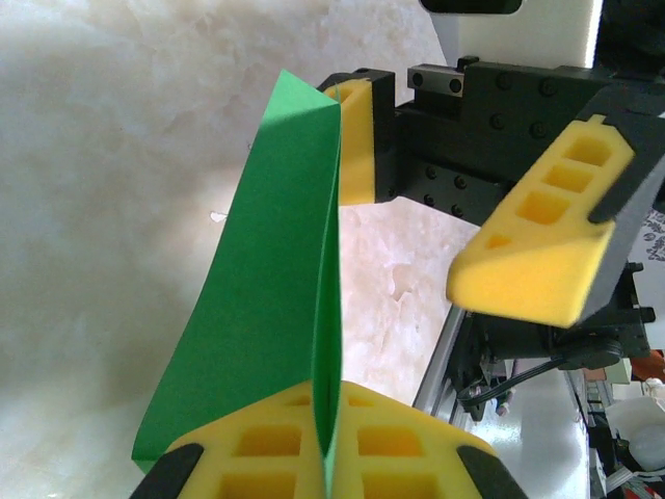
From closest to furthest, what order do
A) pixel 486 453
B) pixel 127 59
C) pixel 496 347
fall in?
pixel 486 453, pixel 127 59, pixel 496 347

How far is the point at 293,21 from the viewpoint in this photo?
11.02 inches

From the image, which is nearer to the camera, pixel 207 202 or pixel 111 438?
pixel 111 438

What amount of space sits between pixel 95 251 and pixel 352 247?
0.561ft

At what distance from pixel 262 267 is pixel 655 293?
352mm

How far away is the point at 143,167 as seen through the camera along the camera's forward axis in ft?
0.559

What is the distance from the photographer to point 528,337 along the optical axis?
39.5 cm

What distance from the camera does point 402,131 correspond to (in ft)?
0.643

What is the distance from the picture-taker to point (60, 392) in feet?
0.432

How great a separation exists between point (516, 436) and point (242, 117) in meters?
0.483

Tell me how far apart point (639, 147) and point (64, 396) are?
7.28 inches

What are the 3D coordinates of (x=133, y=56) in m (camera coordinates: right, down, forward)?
(-0.084, -0.085, 0.176)

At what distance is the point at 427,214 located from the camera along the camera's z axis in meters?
0.401

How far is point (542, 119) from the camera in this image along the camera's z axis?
0.144 metres

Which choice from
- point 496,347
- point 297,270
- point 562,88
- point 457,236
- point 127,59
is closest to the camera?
point 297,270

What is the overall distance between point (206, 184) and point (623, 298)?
34.3 centimetres

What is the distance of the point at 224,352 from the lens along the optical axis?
0.381 feet

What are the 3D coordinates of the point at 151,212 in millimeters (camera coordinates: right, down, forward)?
(-73, -17, 170)

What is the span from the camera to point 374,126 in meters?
0.180

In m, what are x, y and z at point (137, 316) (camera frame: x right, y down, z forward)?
(-0.072, 0.024, 0.156)

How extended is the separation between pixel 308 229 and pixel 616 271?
0.301 ft

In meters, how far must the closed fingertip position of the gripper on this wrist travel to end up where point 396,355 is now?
0.219

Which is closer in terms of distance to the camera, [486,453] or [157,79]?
[486,453]

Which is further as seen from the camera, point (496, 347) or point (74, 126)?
point (496, 347)

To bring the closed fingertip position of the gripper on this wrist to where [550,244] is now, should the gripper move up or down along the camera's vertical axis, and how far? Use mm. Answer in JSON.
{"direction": "up", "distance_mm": 36}

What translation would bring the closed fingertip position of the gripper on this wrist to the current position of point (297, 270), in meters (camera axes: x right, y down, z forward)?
(-0.009, -0.029, 0.019)

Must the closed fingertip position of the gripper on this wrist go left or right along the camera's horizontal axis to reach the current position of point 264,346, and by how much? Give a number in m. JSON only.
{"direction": "left", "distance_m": 0.018}
